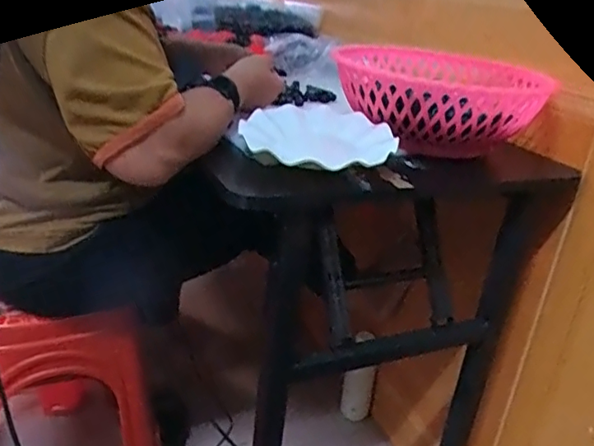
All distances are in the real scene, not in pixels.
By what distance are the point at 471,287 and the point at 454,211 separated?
0.124 meters

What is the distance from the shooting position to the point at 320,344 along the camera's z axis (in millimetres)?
728

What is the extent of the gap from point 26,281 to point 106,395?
1.487ft

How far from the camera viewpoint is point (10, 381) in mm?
804

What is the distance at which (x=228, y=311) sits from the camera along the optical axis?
47.07 inches

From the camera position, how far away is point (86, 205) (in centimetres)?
71.0

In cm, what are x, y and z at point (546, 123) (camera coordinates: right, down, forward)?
(36.2, -14.5, 79.1)

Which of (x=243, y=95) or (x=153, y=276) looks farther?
(x=153, y=276)

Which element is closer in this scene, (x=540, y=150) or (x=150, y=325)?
(x=540, y=150)

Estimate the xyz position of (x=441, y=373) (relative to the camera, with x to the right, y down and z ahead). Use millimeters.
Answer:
(290, 302, 1097)

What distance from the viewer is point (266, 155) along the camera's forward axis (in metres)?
0.631

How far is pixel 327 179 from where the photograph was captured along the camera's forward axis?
0.647m

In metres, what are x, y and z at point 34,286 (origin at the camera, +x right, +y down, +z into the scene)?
(-0.407, 0.099, 0.846)

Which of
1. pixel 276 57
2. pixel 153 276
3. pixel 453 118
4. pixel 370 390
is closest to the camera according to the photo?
pixel 453 118

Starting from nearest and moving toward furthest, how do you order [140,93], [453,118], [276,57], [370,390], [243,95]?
[140,93]
[453,118]
[243,95]
[276,57]
[370,390]

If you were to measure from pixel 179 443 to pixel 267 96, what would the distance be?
867 mm

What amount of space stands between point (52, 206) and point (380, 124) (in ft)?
1.402

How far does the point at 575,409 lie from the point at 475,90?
48.7 centimetres

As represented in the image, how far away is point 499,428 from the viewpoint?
0.931 meters

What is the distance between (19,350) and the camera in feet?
2.535

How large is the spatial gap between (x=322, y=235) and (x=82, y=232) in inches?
12.99

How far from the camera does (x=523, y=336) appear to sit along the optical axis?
85.6 centimetres
